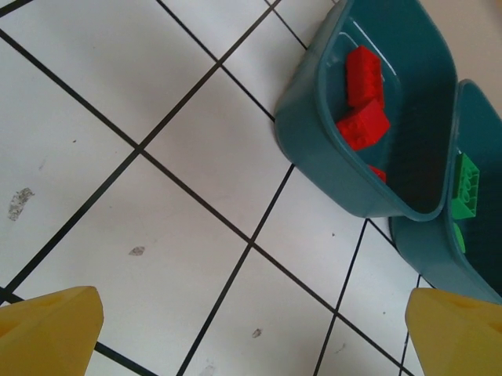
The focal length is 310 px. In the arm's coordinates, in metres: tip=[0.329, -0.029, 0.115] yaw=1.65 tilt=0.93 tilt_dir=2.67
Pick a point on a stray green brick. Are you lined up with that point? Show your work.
Stray green brick: pixel (464, 203)
Spot straight below the gripper: (145, 292)
Offset right in the picture ≈ 0.288 m
Offset up in the picture ≈ 0.082 m
Picture right, in the arm's axes = (cos(yaw), sin(yaw)) = (cos(1.65), sin(1.65)) = (-0.079, 0.997)
Picture up, in the arm's axes = (-sin(yaw), cos(yaw)) = (-0.997, -0.079)
Move = offset right · picture right + offset up · picture up = 0.288 · (-0.079, 0.997) + 0.082 · (-0.997, -0.079) = (-0.105, 0.281) m
Goal = tip + move = (0.329, -0.029) + (-0.105, 0.281) = (0.224, 0.252) m
Distance to move = √((-0.105)² + 0.281²) = 0.300 m
Lined up (within 0.02 m)? 0.300 ≥ 0.02, so no
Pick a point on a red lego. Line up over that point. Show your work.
Red lego: pixel (363, 66)
Spot straight below the gripper: (145, 292)
Offset right in the picture ≈ 0.189 m
Offset up in the picture ≈ 0.219 m
Picture right, in the arm's axes = (cos(yaw), sin(yaw)) = (cos(1.65), sin(1.65)) = (-0.079, 0.997)
Picture up, in the arm's axes = (-sin(yaw), cos(yaw)) = (-0.997, -0.079)
Move = offset right · picture right + offset up · picture up = 0.189 · (-0.079, 0.997) + 0.219 · (-0.997, -0.079) = (-0.233, 0.171) m
Goal = tip + move = (0.329, -0.029) + (-0.233, 0.171) = (0.096, 0.142) m
Distance to move = √((-0.233)² + 0.171²) = 0.289 m
Lined up to begin with (within 0.02 m)? 0.289 ≥ 0.02, so no
